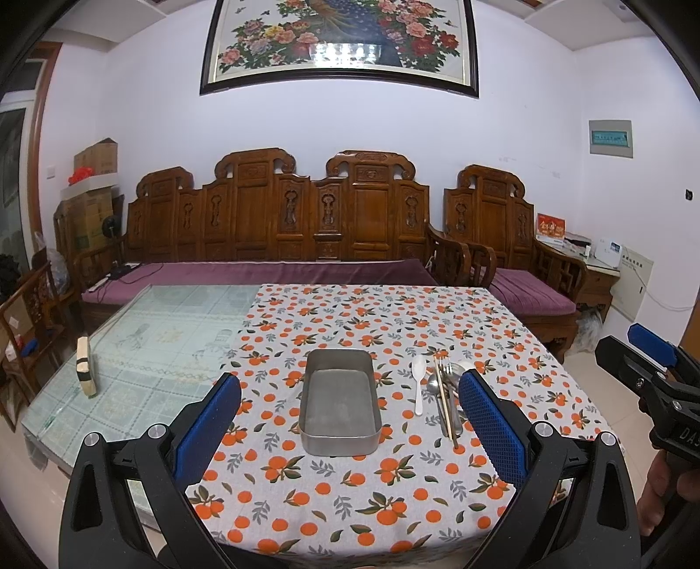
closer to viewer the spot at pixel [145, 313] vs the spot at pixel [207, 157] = The spot at pixel [145, 313]
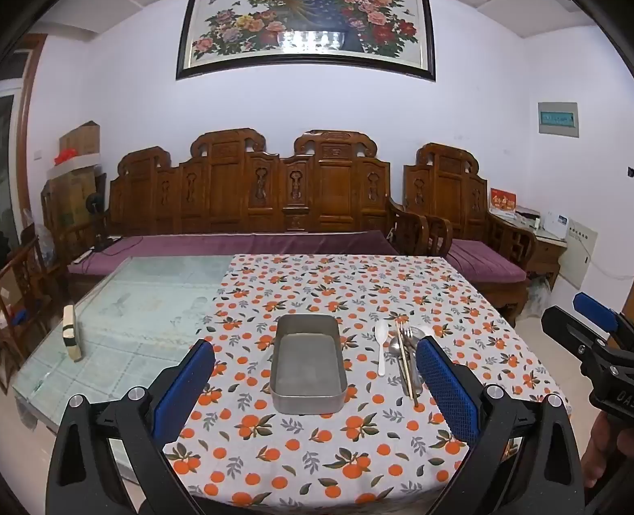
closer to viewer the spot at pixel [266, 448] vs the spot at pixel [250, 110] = The spot at pixel [266, 448]
